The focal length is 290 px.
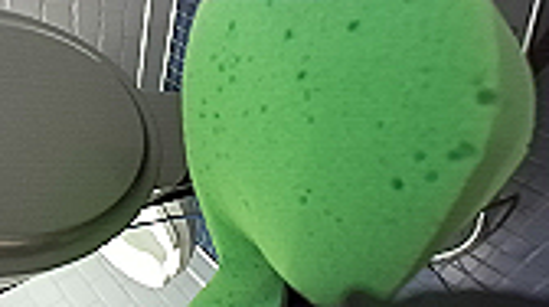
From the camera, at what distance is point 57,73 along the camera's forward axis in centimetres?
14.7

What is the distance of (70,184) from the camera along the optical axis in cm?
13.7

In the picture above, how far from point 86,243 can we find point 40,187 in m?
0.033

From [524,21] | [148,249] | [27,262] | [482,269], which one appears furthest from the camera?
[148,249]

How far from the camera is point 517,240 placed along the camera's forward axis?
54.7 cm

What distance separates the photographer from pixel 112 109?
162mm

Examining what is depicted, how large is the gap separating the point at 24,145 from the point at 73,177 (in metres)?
0.024

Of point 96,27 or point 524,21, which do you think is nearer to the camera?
point 524,21

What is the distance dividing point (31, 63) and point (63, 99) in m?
0.021

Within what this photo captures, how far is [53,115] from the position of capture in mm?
141

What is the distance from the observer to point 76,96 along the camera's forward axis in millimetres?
151

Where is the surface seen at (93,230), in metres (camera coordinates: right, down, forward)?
(-0.086, 0.037, 0.140)

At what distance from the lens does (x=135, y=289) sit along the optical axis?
4.107 ft

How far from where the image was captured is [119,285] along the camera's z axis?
4.097 ft

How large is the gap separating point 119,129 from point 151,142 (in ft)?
0.069

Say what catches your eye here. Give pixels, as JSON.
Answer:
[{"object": "bright green sponge", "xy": [344, 148]}]

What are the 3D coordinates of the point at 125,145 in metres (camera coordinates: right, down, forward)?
(-0.079, -0.006, 0.160)

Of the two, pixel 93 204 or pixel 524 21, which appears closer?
pixel 93 204
